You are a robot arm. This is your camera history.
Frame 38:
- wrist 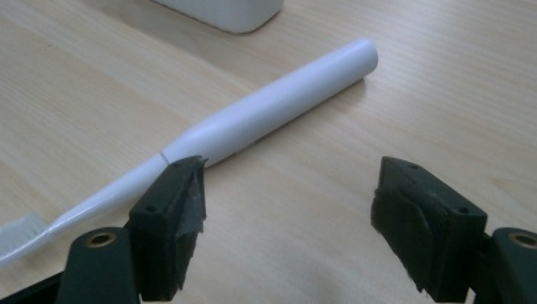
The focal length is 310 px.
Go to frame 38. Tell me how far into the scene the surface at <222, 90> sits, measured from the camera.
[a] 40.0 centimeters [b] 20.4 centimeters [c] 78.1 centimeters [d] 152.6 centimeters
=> [b] 20.4 centimeters
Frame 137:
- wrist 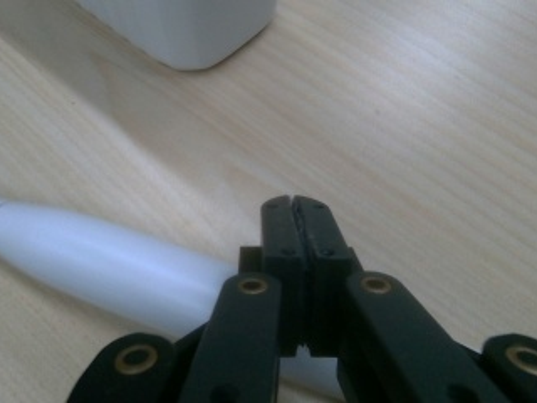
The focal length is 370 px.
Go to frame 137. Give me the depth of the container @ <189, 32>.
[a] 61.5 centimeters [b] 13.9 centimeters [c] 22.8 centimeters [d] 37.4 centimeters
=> [b] 13.9 centimeters
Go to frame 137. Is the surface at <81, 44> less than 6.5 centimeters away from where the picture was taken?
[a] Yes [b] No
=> [b] No
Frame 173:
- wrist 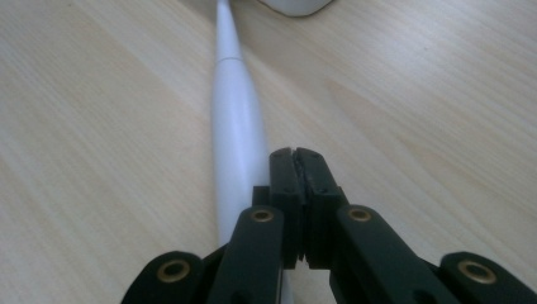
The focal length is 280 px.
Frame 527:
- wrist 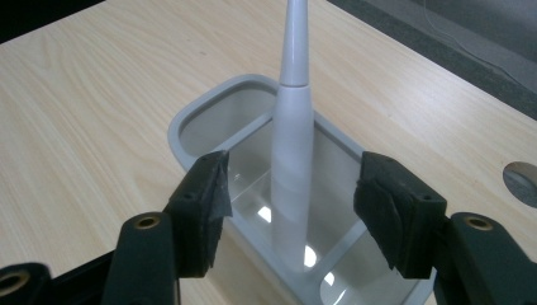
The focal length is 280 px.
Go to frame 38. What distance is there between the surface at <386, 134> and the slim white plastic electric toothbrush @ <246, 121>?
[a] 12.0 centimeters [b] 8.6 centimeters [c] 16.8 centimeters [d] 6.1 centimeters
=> [b] 8.6 centimeters
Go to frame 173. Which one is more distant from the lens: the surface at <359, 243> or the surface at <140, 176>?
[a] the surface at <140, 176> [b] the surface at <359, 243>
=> [a] the surface at <140, 176>
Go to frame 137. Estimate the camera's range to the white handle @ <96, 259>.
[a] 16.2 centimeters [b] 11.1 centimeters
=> [b] 11.1 centimeters
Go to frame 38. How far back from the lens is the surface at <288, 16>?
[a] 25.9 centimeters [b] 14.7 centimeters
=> [a] 25.9 centimeters
